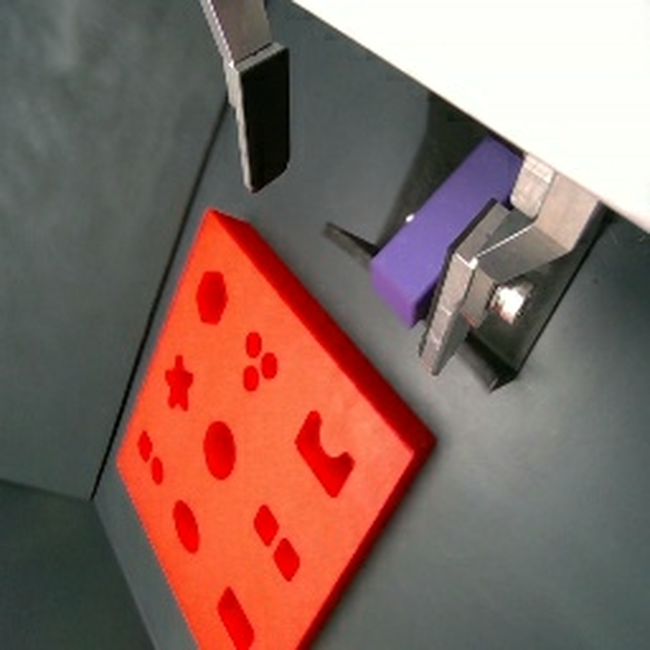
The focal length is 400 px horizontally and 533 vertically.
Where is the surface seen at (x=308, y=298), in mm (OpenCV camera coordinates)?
(-7, -18, 329)

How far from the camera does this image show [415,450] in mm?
242

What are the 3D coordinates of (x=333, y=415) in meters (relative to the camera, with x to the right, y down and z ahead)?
(0.011, 0.044, 0.268)

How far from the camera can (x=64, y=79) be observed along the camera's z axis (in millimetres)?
369

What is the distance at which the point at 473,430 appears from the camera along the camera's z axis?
0.27m

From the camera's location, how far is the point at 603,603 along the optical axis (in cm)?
22.5

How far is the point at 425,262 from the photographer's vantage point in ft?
0.70

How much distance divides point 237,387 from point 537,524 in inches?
8.66

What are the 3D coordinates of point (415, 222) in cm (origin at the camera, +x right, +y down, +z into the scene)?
(5.6, -4.5, 22.6)

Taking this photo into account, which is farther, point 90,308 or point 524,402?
point 90,308

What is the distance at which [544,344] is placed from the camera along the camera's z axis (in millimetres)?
244

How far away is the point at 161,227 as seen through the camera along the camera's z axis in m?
0.43

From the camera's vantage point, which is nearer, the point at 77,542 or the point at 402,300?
the point at 402,300

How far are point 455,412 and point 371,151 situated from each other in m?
0.16

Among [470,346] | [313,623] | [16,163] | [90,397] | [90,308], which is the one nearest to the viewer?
[470,346]

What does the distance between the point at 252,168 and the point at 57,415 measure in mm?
461

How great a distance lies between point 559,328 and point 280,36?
0.30 metres

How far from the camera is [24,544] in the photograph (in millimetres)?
455

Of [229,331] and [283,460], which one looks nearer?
[283,460]

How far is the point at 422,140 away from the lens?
283mm

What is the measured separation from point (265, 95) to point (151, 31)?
313 millimetres

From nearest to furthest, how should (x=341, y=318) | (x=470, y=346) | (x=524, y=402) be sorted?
(x=470, y=346) < (x=524, y=402) < (x=341, y=318)

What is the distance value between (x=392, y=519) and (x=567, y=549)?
0.11m
